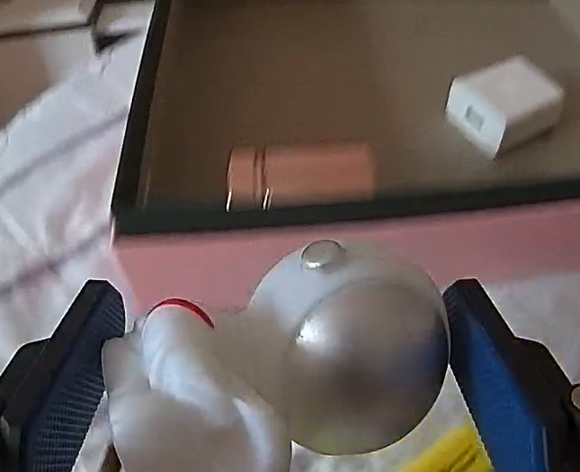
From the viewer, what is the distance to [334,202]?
17.3cm

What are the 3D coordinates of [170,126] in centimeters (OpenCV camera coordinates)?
(-5.7, -5.1, 25.4)

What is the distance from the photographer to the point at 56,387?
8.3cm

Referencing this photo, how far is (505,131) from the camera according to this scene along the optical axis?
0.243 m

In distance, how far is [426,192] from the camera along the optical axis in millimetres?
174

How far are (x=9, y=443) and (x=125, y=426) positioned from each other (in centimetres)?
1.8

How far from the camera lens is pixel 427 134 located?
0.871 ft

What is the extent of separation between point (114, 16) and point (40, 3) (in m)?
0.157

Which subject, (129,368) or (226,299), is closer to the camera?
(129,368)

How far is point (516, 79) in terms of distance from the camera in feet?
0.847

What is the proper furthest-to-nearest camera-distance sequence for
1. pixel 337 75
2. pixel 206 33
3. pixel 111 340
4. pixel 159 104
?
pixel 206 33, pixel 337 75, pixel 159 104, pixel 111 340

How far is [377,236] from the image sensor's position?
181 millimetres

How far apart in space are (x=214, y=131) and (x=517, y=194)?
14.9 cm

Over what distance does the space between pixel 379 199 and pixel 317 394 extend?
0.092m

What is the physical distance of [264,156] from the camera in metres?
0.198

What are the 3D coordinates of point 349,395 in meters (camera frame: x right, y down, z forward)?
(0.010, 0.028, 0.094)

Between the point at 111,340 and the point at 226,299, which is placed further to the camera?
the point at 226,299

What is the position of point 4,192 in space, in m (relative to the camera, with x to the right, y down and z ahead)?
(-0.141, -0.017, 0.247)

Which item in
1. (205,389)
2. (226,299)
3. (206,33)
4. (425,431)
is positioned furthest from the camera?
(206,33)

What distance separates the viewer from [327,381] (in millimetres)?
93

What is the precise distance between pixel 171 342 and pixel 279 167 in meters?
0.117

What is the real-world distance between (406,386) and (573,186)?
0.392 feet
